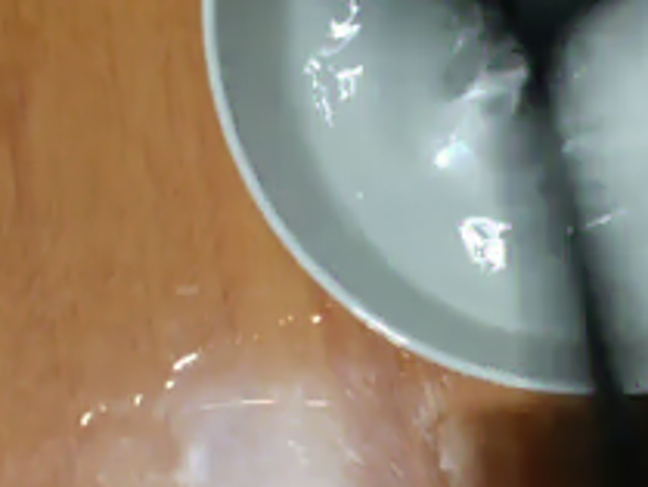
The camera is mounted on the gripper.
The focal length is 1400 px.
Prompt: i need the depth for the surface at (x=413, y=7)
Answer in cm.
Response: 38.1 cm

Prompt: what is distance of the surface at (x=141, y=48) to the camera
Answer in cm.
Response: 40.9 cm

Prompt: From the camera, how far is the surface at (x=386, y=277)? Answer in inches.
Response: 13.7 in

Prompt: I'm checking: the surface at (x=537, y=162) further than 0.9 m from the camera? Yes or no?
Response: No

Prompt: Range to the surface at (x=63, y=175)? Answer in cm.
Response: 40.7 cm

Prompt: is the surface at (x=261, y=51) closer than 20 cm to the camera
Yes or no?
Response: No

